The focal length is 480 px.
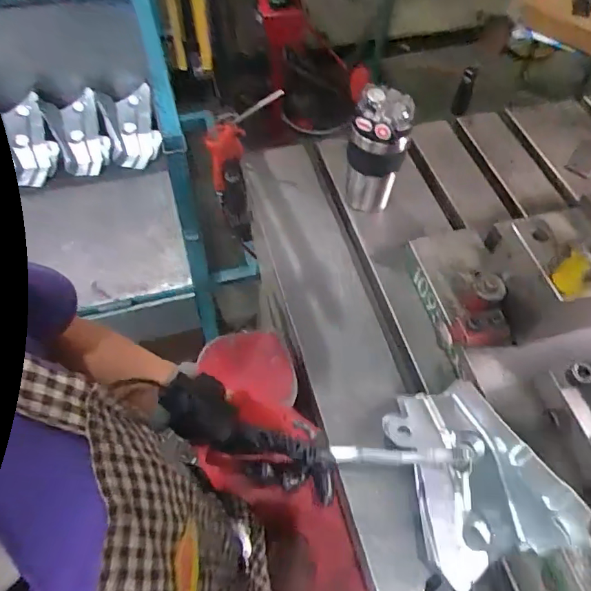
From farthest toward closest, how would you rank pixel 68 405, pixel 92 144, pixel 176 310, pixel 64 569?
1. pixel 92 144
2. pixel 176 310
3. pixel 68 405
4. pixel 64 569

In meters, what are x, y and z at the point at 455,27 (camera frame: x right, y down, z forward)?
(0.641, -1.071, 1.918)

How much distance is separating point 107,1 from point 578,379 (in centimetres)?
113.2

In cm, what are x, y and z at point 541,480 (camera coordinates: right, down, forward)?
(24.7, 18.6, 48.2)

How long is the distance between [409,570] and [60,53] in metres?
1.236

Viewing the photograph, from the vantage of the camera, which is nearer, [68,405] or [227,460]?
[68,405]

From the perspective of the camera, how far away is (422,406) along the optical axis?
1.870 ft

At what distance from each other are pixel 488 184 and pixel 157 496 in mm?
705

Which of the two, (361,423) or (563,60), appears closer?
(361,423)

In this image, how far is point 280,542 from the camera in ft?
1.740

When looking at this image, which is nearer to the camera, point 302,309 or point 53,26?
point 302,309

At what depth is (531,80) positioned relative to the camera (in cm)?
200.1

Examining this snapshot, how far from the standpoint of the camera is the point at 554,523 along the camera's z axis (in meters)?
0.469

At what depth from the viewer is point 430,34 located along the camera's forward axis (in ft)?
6.481

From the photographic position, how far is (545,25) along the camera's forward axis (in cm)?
157.7

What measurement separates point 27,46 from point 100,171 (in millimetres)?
307

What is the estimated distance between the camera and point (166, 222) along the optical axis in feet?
3.748

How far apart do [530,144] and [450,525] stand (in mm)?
601

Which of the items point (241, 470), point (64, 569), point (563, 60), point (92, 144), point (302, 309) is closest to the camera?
point (64, 569)

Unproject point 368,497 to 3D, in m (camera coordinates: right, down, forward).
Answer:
(0.082, 0.225, 0.533)

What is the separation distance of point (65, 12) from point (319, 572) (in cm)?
119.5

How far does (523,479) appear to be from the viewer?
1.622 ft

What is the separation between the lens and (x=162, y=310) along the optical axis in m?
1.042
